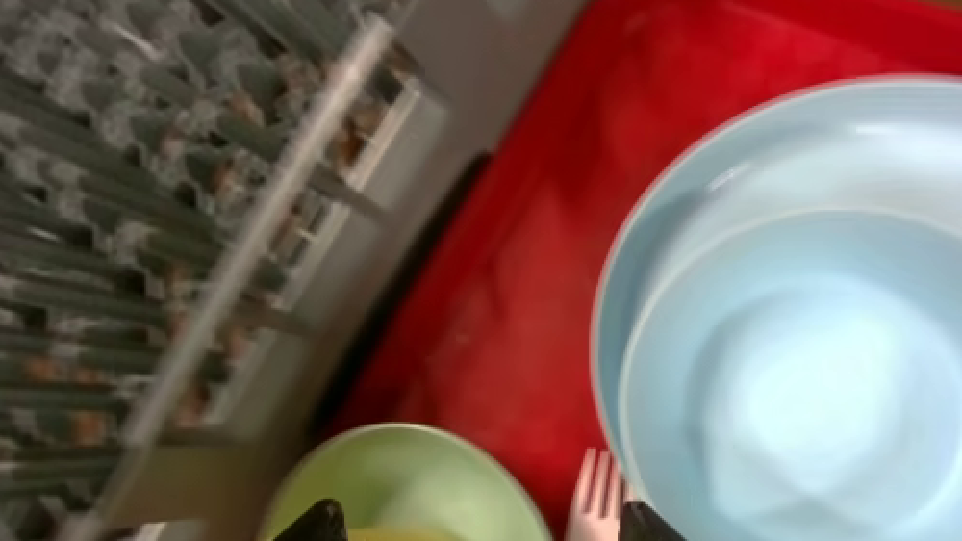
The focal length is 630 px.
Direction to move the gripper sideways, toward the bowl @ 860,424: right.
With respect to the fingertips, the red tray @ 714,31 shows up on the right side of the frame.
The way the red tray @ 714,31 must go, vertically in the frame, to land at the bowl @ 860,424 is down.
